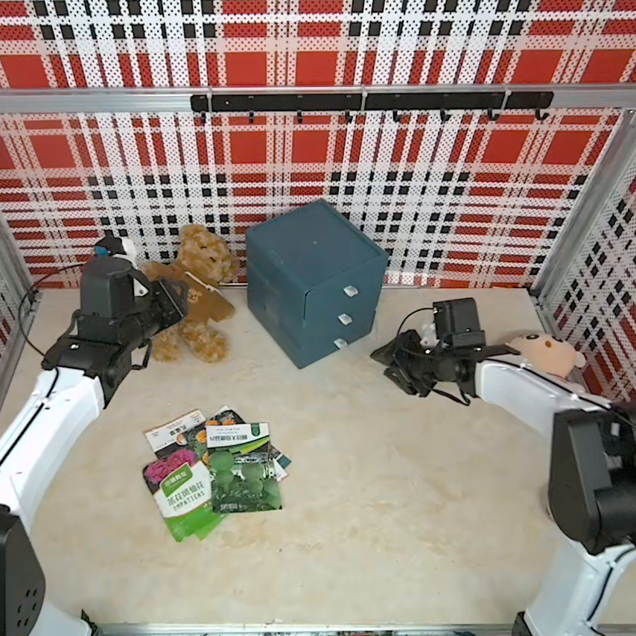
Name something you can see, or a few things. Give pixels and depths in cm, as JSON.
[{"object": "black hook rail", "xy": [541, 103], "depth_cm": 90.9}]
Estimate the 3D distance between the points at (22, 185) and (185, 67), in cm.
41.6
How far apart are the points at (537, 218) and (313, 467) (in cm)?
69.9
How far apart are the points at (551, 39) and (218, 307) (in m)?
0.753
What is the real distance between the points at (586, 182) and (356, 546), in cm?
82.2
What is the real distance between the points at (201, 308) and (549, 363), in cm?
68.4
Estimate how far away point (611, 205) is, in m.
1.048
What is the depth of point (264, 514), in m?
0.908
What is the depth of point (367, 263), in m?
1.005
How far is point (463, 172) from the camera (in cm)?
106.4
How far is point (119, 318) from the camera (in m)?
0.635
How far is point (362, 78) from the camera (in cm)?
91.2
